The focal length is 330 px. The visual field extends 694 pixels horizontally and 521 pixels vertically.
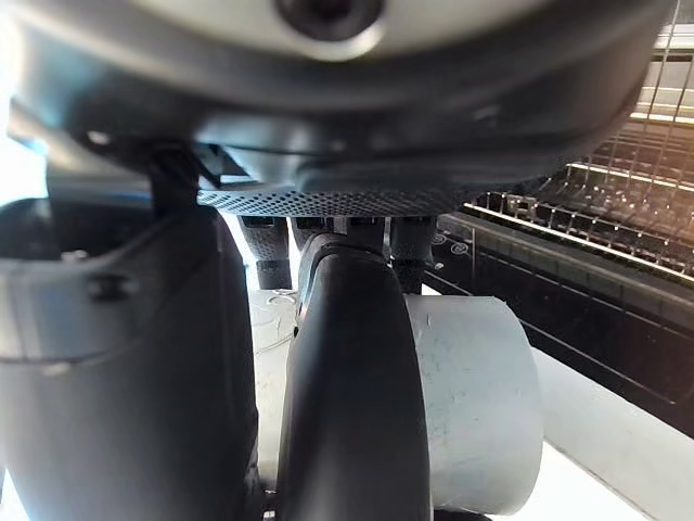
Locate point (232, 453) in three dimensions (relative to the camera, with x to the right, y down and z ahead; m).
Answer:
(-0.024, 0.038, 0.069)

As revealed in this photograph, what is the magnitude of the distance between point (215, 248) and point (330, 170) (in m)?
0.026

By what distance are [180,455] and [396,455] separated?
42 mm

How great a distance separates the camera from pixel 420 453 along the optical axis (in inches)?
2.66

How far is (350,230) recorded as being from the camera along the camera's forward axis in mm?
119

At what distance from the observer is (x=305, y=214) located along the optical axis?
0.309 feet

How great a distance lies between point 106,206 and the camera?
0.050m

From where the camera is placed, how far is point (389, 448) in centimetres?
6.8

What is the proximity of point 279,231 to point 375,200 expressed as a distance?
5.8cm

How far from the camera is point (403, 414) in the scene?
7.1cm

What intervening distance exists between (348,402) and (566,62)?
0.239 ft

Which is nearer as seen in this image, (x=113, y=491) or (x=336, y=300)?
(x=113, y=491)

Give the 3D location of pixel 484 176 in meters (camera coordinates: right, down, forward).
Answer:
(0.027, -0.019, 0.065)

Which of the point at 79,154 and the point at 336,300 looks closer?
the point at 79,154

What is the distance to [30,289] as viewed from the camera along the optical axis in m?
0.048

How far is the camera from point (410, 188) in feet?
0.235

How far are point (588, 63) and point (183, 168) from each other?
0.216 ft

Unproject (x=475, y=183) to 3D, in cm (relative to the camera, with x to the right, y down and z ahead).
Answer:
(2.7, -1.8, 6.8)

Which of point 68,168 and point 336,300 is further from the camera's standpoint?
point 336,300

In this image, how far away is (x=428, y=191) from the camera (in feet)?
0.245
